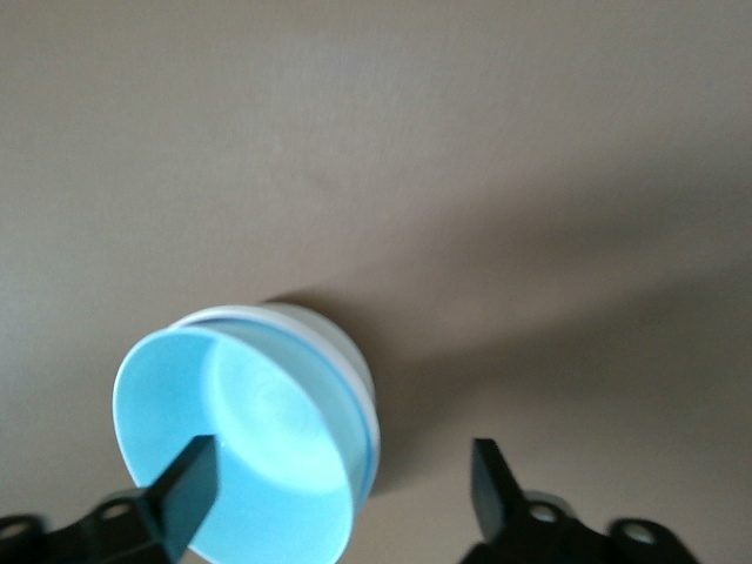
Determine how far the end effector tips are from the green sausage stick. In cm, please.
This image doesn't seem to have a green sausage stick in it.
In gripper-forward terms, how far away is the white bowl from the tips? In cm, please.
6.5 cm
